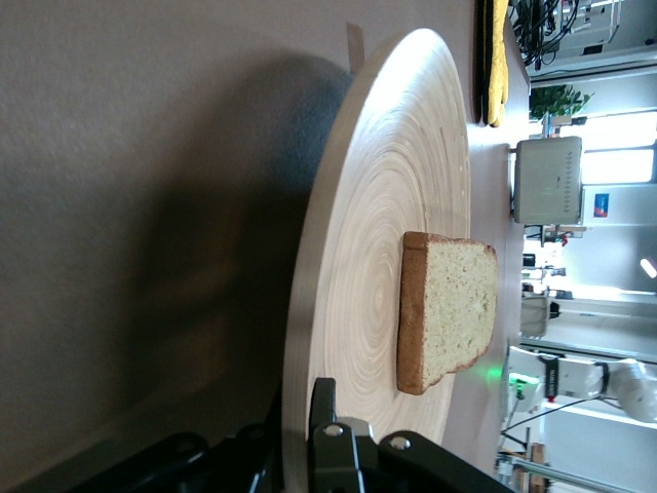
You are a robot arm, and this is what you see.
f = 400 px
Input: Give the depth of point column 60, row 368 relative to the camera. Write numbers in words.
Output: One hundred two millimetres
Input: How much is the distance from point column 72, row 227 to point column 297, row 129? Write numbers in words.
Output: One hundred sixteen millimetres
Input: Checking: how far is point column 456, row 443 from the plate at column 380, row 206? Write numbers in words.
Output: Four hundred ninety-two millimetres
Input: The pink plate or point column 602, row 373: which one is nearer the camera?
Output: Pink plate not found
